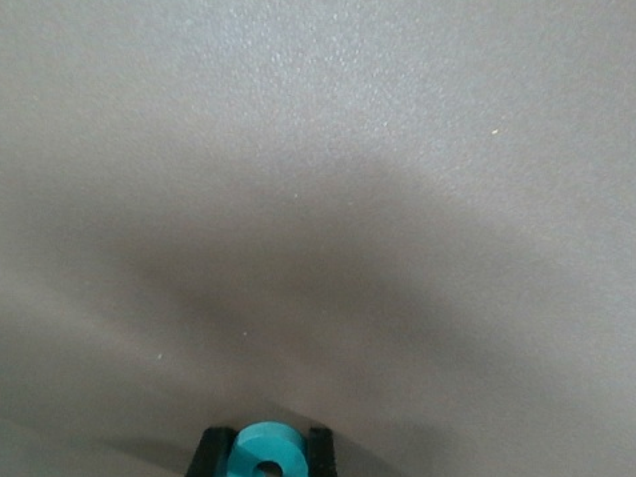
Q: Looking at this photo, what's the depth of pixel (x=172, y=119)? (Unit: inches) Roughly is fine. Format: JSON
A: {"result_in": 5}
Q: Does pixel (x=400, y=57) sit beyond the 10 inches mark from the camera? Format: JSON
A: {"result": false}
Q: How far into the scene is pixel (x=539, y=332), counting from the camera? (Unit: inches) Roughly is fine. Format: JSON
A: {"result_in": 6}
